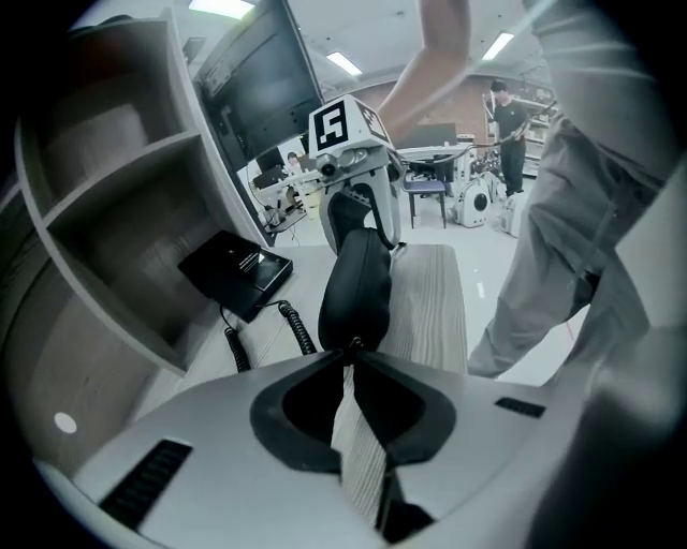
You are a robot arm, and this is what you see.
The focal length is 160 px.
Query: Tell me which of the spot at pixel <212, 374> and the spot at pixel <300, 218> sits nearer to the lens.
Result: That would be the spot at pixel <212, 374>.
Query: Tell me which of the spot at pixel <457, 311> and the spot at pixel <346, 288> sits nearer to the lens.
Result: That would be the spot at pixel <346, 288>.
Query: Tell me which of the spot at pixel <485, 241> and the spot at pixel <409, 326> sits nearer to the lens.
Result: That would be the spot at pixel <409, 326>.
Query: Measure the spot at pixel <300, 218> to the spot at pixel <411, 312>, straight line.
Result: Straight line: 0.899 metres.
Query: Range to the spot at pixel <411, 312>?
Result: The camera is 0.164 metres from the spot at pixel <411, 312>.
